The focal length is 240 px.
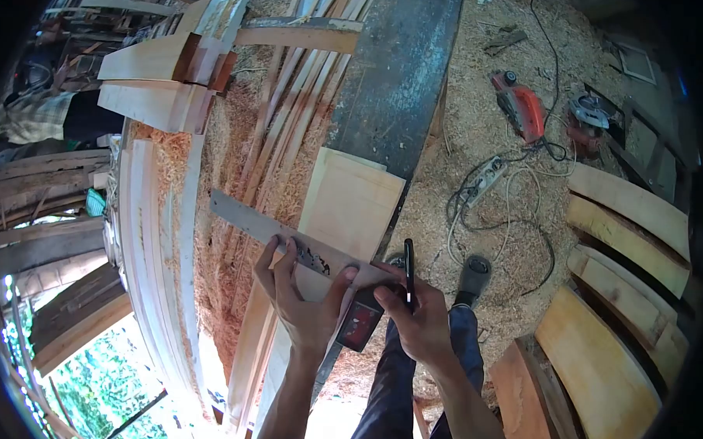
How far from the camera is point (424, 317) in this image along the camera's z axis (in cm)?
22.8

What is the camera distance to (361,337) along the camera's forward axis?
281mm

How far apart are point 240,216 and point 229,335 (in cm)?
86.5

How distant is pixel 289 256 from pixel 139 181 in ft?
1.533

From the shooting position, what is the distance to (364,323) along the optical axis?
0.277 m

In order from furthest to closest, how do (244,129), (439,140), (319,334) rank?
(244,129)
(439,140)
(319,334)

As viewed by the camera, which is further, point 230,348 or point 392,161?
point 230,348

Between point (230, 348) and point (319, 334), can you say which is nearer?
point (319, 334)

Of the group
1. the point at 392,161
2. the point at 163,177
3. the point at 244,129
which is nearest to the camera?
the point at 392,161

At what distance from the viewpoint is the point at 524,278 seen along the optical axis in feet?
2.343

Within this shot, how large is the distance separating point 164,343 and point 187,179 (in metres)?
0.593

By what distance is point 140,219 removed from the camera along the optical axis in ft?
1.387

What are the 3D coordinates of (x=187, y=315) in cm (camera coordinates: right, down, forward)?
(-49.5, 28.9, 55.6)

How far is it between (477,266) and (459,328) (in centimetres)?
24.0

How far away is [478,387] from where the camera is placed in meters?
0.418

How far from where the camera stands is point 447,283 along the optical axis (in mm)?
861

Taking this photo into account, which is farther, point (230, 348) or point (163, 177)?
point (230, 348)

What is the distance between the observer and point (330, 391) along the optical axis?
113.5cm

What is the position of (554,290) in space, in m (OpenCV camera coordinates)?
(0.809, 0.272, 0.660)

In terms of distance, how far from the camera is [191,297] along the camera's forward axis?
55.5 cm

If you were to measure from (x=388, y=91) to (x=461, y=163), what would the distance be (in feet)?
1.905

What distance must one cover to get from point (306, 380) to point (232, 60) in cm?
53.7

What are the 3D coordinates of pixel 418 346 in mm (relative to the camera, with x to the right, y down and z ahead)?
(71, 131, 216)
